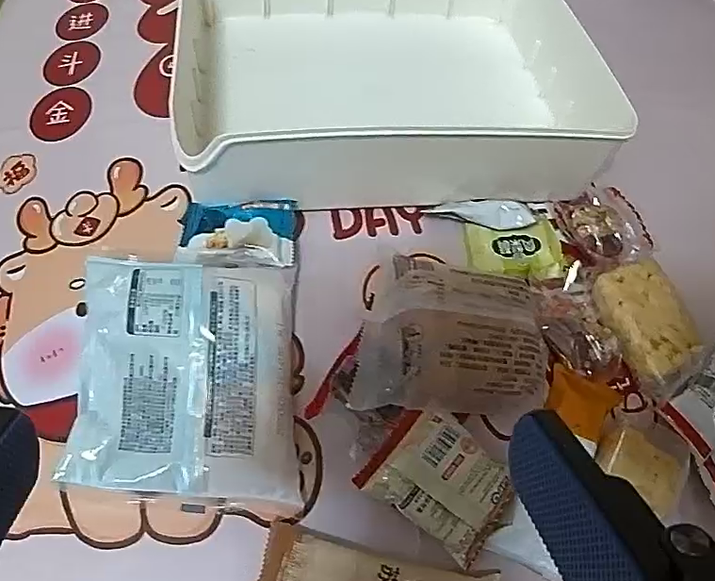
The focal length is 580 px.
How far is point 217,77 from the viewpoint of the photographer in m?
0.440

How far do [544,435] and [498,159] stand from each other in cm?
28.1

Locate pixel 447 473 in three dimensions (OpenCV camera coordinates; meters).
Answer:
(0.050, 0.098, 0.300)

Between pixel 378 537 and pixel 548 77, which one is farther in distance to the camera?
pixel 548 77

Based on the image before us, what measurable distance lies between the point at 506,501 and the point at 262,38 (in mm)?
411

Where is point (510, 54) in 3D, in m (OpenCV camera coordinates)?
(0.148, -0.215, 0.498)

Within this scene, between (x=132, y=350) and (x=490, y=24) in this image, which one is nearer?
(x=132, y=350)

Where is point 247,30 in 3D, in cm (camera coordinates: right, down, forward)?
(-9.3, -23.0, 47.3)

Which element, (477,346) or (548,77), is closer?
(477,346)

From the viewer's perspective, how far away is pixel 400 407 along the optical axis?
1.033 feet

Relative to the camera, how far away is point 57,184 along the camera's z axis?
0.376m

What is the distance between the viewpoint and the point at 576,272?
1.213ft

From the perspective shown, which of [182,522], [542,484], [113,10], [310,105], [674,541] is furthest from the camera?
[113,10]

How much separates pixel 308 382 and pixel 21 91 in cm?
35.2

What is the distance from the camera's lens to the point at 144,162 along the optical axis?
393mm

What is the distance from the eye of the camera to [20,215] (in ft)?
1.180

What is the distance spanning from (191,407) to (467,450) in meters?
0.150

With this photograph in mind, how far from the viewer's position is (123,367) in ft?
0.937

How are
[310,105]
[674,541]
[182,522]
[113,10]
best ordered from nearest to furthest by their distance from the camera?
1. [674,541]
2. [182,522]
3. [310,105]
4. [113,10]

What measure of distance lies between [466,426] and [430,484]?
4.9 centimetres

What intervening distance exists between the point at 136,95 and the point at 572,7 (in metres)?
0.477

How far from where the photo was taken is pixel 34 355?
31.5 centimetres

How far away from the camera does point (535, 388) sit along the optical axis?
1.024ft
